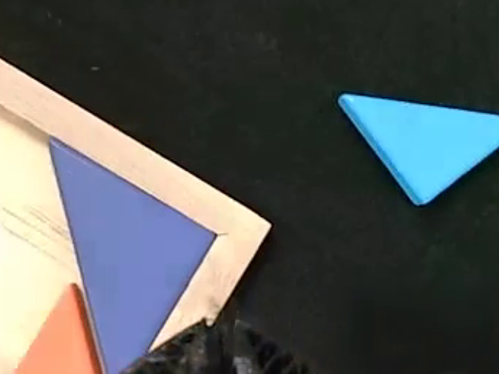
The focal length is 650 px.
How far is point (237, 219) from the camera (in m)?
0.160
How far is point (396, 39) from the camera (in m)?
0.167
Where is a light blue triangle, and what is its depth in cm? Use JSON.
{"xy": [434, 142], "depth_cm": 16.2}
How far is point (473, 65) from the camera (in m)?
0.168
